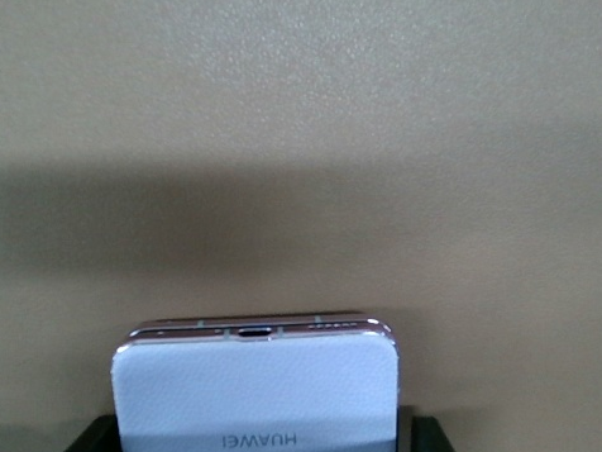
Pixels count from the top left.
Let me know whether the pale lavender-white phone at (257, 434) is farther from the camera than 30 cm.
No.
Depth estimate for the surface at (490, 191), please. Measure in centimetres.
13.7
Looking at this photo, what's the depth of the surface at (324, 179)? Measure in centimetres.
13.2
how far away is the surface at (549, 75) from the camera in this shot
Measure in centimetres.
13.3
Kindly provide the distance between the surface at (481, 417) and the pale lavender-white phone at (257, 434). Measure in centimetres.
7.2
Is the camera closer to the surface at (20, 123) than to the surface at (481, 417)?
Yes.
